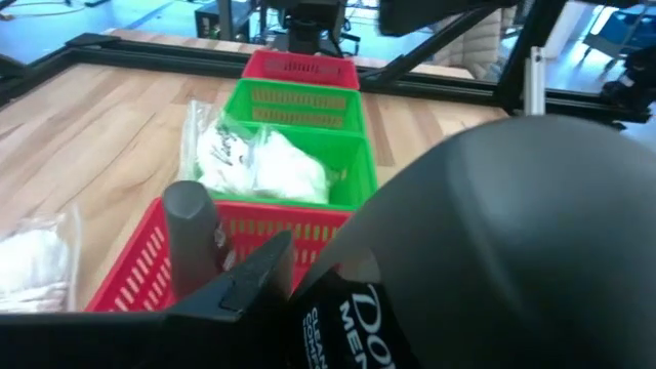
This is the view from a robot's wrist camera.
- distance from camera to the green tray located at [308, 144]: 0.341 metres
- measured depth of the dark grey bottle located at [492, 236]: 0.042 metres
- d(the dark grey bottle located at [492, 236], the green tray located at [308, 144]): 0.306 metres
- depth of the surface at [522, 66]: 0.544 metres
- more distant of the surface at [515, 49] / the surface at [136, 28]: the surface at [136, 28]
